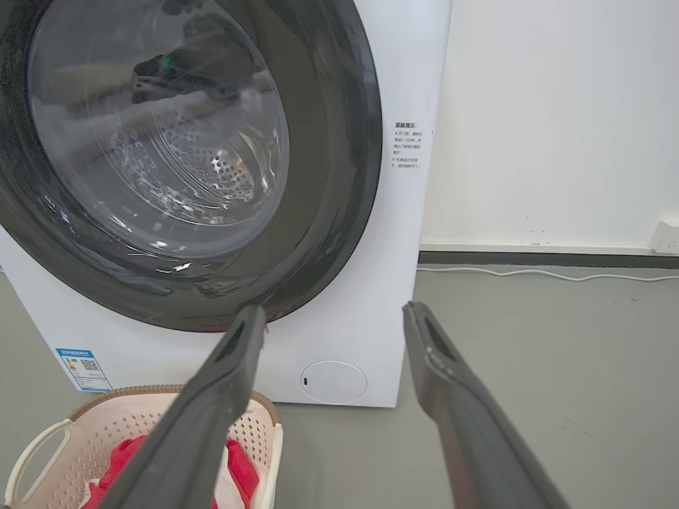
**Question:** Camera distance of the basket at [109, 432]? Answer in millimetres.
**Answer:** 464 mm

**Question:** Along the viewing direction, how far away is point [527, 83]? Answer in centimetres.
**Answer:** 72.8 cm

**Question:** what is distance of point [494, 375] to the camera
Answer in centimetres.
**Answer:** 64.6 cm

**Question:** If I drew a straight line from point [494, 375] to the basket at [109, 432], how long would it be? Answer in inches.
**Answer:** 25.1 in

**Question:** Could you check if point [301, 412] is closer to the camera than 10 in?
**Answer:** no

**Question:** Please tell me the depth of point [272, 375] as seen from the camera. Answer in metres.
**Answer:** 0.559 m

